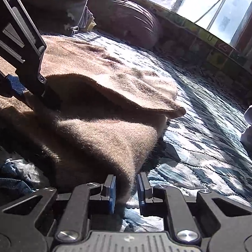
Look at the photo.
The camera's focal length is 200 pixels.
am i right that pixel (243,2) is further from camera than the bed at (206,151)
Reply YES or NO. YES
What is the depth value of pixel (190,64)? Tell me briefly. Around 1.782 m.
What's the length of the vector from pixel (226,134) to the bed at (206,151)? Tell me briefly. About 0.220 m.
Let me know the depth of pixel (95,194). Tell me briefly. 0.096 m.
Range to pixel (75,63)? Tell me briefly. Around 0.358 m.
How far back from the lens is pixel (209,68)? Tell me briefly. Around 1.742 m.
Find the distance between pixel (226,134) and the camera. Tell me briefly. Approximately 0.499 m.
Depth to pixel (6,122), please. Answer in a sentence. I'd say 0.173 m.
